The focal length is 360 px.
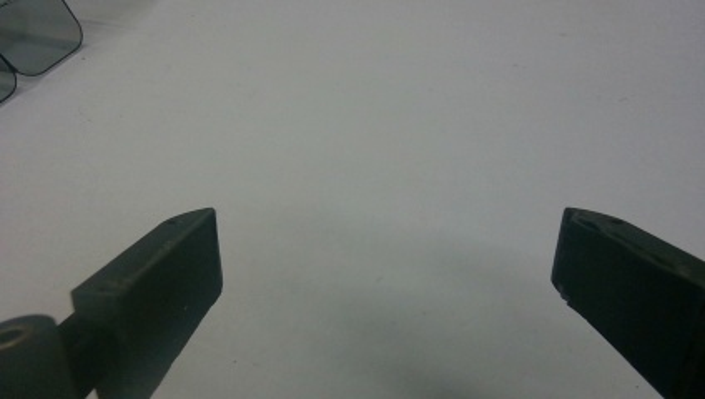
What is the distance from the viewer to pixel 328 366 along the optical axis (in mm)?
129

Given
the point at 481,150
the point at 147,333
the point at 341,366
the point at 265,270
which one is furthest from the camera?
the point at 481,150

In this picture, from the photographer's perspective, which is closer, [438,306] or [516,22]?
[438,306]

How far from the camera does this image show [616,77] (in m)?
0.216

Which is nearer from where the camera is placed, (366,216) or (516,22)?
(366,216)

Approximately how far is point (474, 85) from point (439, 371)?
0.169m

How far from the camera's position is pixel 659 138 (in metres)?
0.184

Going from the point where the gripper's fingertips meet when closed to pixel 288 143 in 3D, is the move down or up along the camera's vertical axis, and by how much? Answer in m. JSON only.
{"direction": "up", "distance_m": 0.038}

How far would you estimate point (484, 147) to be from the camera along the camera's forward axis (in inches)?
7.47

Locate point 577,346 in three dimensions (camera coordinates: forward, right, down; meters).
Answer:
(0.127, 0.080, 0.052)

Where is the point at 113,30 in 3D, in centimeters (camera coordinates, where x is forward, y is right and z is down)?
(30.9, -20.5, -14.5)

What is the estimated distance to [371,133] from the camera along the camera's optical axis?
20.3cm

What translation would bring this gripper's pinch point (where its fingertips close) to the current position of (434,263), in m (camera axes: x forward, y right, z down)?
(0.039, 0.026, 0.020)

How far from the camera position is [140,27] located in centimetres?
30.8

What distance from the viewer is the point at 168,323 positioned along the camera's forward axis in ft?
0.233

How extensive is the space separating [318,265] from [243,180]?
0.066m

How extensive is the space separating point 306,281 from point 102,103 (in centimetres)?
20.2

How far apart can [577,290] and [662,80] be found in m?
0.203

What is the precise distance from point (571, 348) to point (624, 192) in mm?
83

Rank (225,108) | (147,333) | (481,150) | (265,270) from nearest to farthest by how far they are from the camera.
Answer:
(147,333) → (265,270) → (481,150) → (225,108)

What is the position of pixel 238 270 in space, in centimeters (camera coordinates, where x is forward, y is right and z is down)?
(15.6, -4.9, 3.1)

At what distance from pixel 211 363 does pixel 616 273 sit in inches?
5.11

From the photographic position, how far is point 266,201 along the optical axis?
0.178 meters

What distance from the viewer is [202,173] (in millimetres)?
194

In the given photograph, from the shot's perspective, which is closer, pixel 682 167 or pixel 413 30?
pixel 682 167

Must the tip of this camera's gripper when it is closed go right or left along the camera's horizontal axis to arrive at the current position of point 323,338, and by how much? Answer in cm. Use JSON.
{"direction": "left", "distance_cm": 2.0}

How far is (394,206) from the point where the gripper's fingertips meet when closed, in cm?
5.9
